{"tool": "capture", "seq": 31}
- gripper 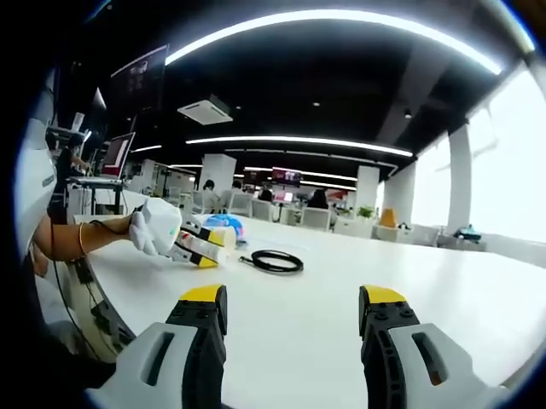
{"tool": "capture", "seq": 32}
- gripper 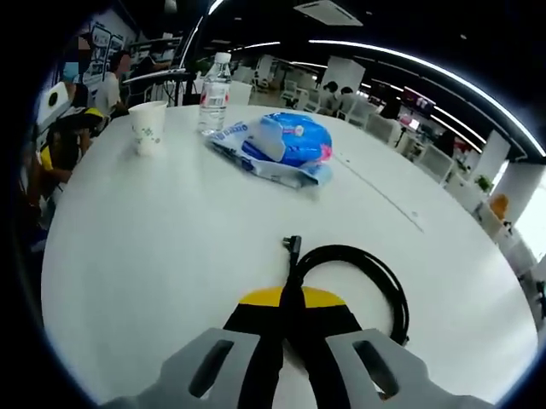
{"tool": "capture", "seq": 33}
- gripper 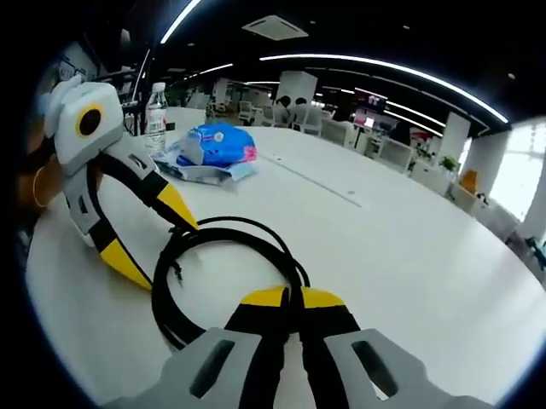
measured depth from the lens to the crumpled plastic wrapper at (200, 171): 26 cm.
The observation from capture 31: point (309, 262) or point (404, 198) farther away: Point (404, 198).
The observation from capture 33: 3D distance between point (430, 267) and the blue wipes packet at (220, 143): 40 cm.
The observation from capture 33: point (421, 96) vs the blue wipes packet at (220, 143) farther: Point (421, 96).
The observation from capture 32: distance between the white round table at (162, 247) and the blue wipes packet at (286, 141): 21 cm.
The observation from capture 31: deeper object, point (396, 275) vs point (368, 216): Point (368, 216).
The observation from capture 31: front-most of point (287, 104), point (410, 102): Point (410, 102).
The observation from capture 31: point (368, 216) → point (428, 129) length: 272 cm.
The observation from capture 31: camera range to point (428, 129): 301 cm.
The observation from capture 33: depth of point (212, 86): 413 cm.
